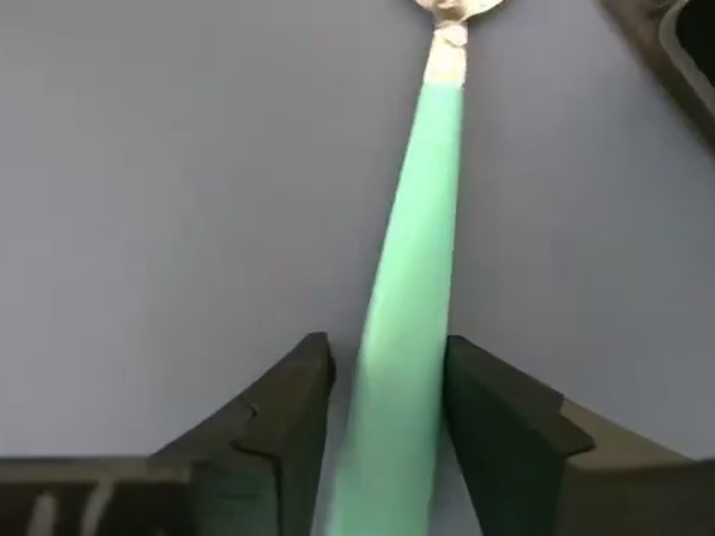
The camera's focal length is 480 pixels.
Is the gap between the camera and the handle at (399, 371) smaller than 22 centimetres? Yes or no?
Yes.
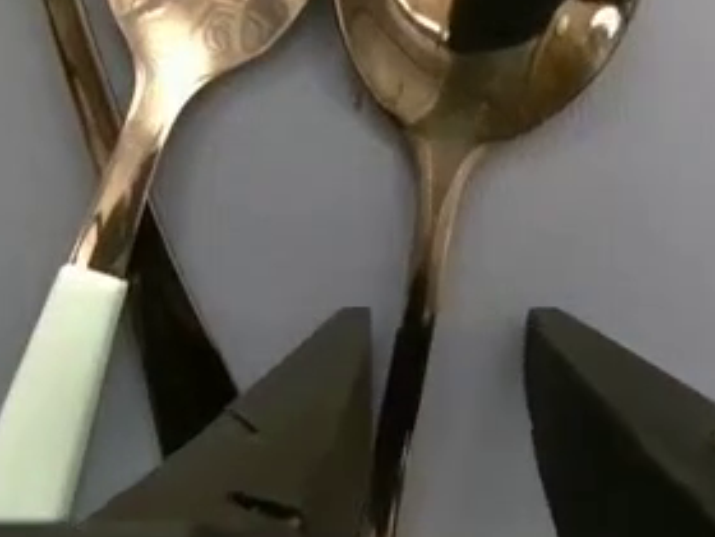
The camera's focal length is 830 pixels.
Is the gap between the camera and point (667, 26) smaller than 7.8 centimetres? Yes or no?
No.
